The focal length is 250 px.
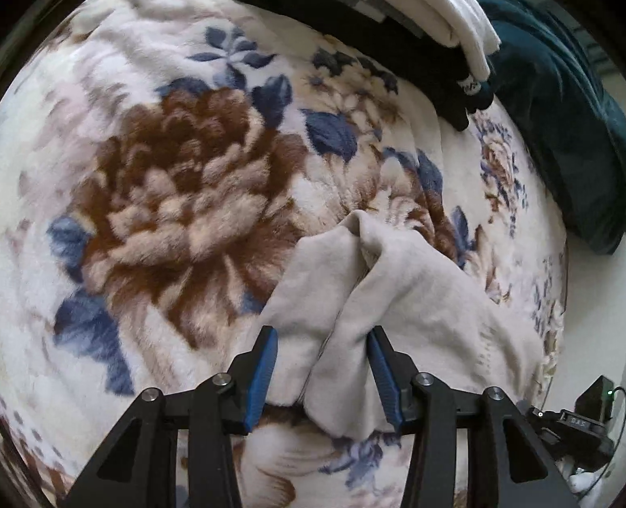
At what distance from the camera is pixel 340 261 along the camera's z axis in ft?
0.413

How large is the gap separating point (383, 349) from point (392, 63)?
0.280m

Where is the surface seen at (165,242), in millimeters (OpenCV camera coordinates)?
(-85, -7, 124)

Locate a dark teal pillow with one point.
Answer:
(569, 145)

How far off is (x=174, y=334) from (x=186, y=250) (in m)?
0.049

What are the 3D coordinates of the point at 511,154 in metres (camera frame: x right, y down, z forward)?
(0.362, -0.191, 0.317)

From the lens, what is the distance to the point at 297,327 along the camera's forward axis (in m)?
0.122

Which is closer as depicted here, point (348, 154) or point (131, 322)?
point (131, 322)

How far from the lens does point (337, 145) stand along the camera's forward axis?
0.174m

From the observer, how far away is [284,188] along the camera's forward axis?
155 mm

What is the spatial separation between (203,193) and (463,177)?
10.54 inches

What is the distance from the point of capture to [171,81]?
0.125 m

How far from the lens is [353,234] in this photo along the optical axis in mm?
131

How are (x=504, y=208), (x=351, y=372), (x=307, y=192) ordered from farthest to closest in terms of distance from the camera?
1. (x=504, y=208)
2. (x=307, y=192)
3. (x=351, y=372)

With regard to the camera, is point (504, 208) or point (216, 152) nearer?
point (216, 152)

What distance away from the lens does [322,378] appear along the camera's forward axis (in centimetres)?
11.4

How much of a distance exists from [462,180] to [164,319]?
0.309 metres

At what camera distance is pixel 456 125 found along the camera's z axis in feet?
0.802
